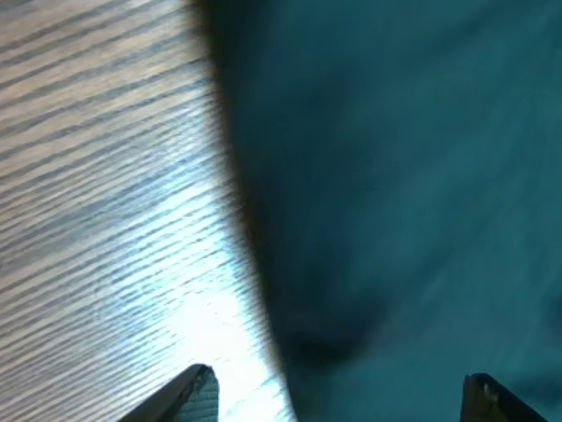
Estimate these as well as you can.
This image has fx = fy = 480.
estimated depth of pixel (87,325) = 18.0 centimeters
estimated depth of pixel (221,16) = 15.1 centimeters
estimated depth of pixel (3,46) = 14.0 centimeters
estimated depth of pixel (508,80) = 18.7 centimeters
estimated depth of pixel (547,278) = 24.0 centimeters
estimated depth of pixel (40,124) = 15.0 centimeters
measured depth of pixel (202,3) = 14.8 centimeters
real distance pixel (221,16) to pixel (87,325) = 11.6 centimeters
